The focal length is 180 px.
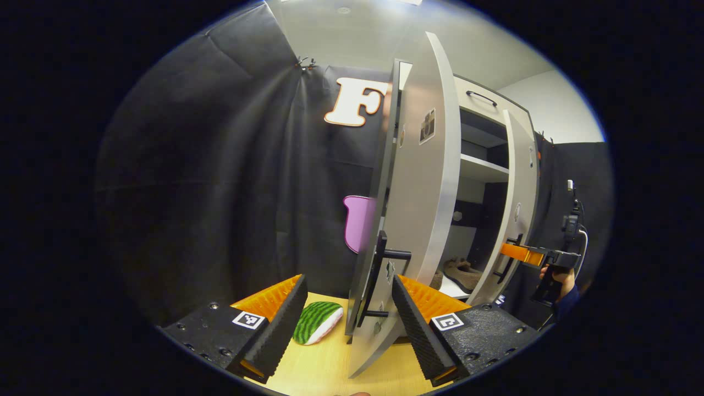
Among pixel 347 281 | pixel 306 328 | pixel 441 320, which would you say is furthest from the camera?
pixel 347 281

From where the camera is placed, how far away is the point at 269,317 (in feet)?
0.25

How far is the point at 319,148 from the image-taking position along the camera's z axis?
27.28 inches

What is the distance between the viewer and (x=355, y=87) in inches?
26.02

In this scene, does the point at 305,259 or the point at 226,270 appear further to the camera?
the point at 305,259

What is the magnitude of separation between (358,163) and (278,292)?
2.132 ft

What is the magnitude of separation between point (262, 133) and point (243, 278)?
0.63 metres

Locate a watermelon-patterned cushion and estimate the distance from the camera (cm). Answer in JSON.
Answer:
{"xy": [316, 322], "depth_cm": 58.2}

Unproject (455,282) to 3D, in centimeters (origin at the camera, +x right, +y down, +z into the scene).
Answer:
(37.0, 33.1, 49.0)

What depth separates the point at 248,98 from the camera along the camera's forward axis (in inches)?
15.84

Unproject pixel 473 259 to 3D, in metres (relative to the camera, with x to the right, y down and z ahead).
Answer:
(0.542, 0.290, 0.607)

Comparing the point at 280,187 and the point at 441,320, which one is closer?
the point at 441,320

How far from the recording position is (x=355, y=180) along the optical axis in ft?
2.33

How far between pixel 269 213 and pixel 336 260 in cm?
36.9

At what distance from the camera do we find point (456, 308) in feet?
0.26

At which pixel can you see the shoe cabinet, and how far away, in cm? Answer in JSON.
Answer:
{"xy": [479, 143], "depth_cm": 57.4}

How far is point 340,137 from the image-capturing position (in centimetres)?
68.7

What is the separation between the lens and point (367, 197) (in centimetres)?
71.0

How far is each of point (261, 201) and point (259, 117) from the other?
14.43 inches
